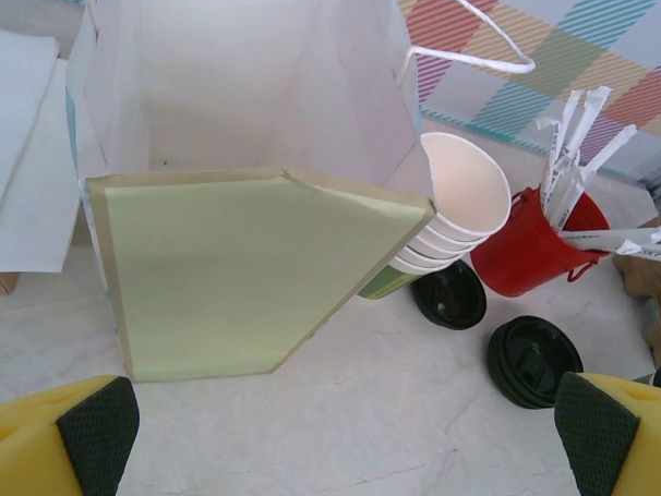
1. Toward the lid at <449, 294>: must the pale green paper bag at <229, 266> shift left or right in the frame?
Right.
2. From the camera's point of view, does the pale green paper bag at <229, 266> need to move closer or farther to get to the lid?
Farther.
